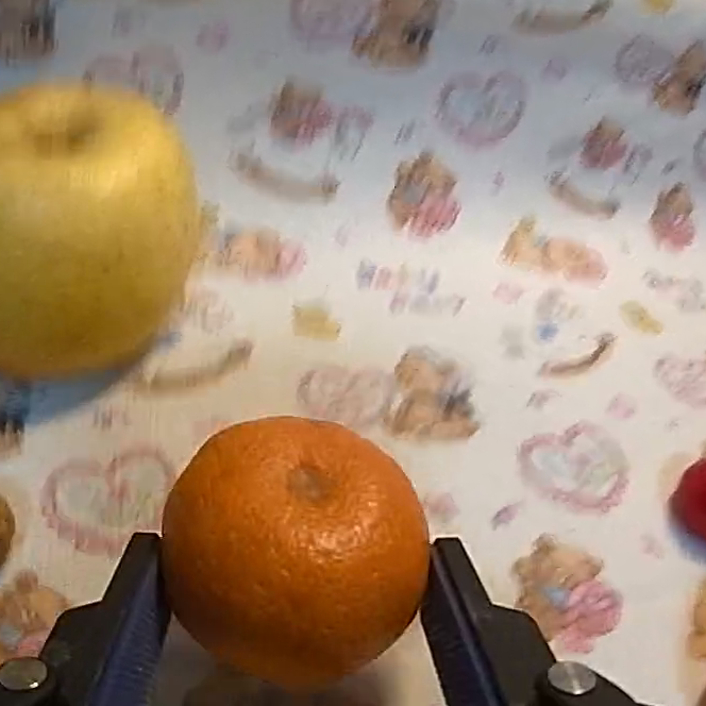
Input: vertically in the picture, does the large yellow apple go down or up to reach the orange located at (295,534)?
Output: Down
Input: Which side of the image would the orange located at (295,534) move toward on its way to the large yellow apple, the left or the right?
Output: Left
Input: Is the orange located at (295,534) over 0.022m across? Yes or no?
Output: Yes
